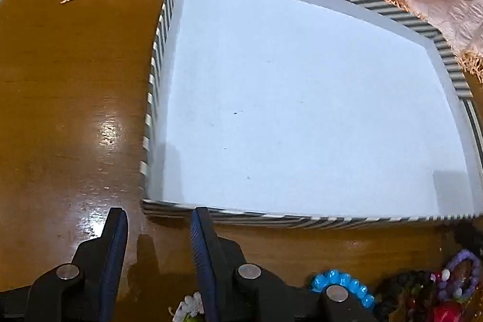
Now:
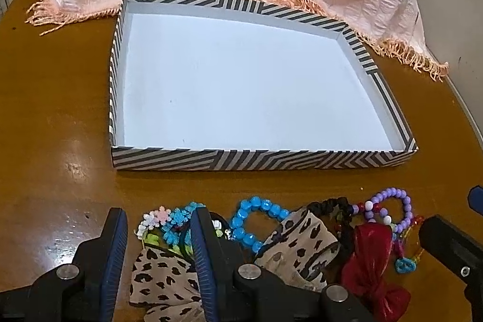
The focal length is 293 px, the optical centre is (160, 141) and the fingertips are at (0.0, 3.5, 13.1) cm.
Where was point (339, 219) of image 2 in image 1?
[413, 293]
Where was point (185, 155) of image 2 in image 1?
[258, 219]
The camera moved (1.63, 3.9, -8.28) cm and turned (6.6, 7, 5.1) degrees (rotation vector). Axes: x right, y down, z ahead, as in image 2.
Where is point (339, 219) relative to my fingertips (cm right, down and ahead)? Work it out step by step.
In image 1: (413, 293)
Lens distortion: too large to triangulate
Depth ≈ 21.7 cm
Right of the camera ≈ 15.8 cm
Down from the camera ≈ 6.9 cm
Offset = (right, down, depth) − fingertips = (15.8, 6.9, 21.7) − (0.0, 3.5, 13.1) = (15.8, 3.4, 8.6) cm
Between the fingers? no
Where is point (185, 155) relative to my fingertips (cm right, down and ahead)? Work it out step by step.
In image 1: (258, 219)
Lens distortion: small
With the camera's turn undone = (258, 219) rotated by (-6.6, -7, -5.1) degrees = (230, 245)
Parallax in y = 245 − 155 = 90 px
Pixels from centre = 245 − 141 = 104 px
Depth = (focal length × move down − pixels from centre × move ahead) / parallax = (293 × 3.9 − 104 × (-8.28)) / 90 = (1142.7 − (-861.12)) / 90 = 2003.82 / 90 = 22.3 cm
Right of the camera = (x − centre x) × depth / focal length = (185 − 160) × 22.3 / 293 = 1.9 cm
Down from the camera = (y − centre y) × depth / focal length = (155 − 141) × 22.3 / 293 = 1.1 cm
Offset = (right, down, depth) − fingertips = (1.9, 1.1, 22.3) − (0.0, 3.5, 13.1) = (1.9, -2.4, 9.2) cm
Between the fingers? no
